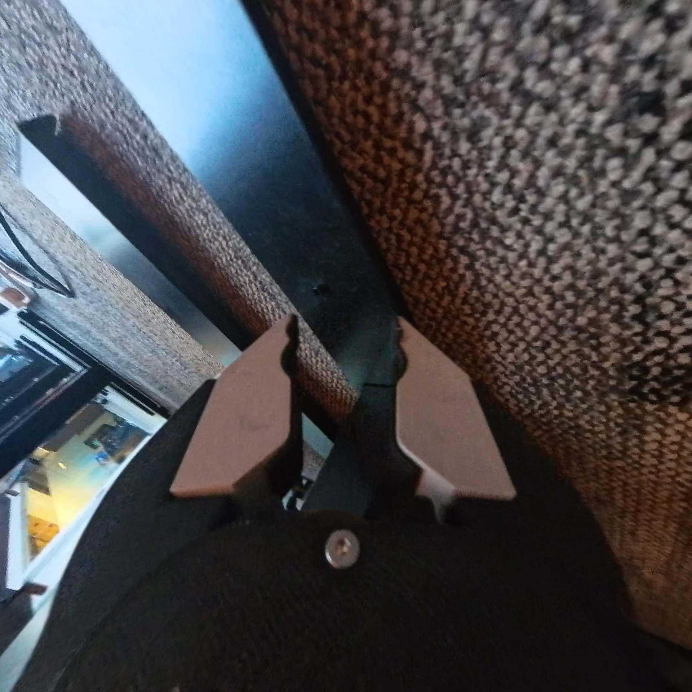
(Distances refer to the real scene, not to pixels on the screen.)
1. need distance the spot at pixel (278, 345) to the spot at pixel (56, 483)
~552.9cm.
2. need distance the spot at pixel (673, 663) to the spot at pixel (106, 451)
~530.3cm.
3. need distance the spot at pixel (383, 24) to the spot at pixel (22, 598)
~444.7cm.
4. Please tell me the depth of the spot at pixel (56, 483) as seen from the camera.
~377.2cm.
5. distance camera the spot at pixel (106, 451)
~400.4cm.
